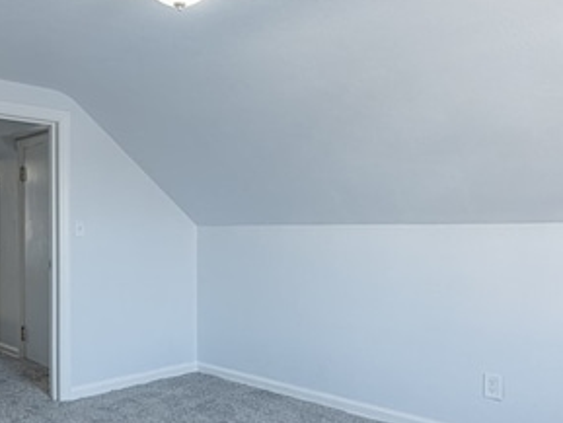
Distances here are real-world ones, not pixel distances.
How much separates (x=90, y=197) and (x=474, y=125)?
2400mm

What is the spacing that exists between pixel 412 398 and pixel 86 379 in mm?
2078

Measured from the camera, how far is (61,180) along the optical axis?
380 centimetres

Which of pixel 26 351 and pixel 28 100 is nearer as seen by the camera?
pixel 28 100

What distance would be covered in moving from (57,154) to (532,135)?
106 inches

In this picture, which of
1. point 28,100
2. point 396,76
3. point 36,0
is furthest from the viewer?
point 28,100

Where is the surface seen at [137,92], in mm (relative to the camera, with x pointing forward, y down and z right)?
(3402, -691, -845)

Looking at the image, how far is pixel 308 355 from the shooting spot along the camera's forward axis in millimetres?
4118

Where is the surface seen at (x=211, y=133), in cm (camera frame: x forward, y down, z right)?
(361, -47, -44)

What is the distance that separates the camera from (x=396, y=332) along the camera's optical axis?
3.77 meters

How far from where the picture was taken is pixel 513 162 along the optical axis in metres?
3.03

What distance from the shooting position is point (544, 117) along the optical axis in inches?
107

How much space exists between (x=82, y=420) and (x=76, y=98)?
81.0 inches

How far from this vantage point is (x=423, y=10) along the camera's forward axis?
2337mm

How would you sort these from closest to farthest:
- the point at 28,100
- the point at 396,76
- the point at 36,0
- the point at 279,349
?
the point at 36,0 → the point at 396,76 → the point at 28,100 → the point at 279,349

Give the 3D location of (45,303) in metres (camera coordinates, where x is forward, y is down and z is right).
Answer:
(4.51, 0.74, -1.90)

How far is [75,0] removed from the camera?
2290 mm

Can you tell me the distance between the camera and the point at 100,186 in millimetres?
4035

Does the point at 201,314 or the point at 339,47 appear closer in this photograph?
the point at 339,47

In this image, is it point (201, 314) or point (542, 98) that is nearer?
point (542, 98)

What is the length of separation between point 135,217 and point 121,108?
36.7 inches

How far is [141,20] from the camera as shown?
2.53 m

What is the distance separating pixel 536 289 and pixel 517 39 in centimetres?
145
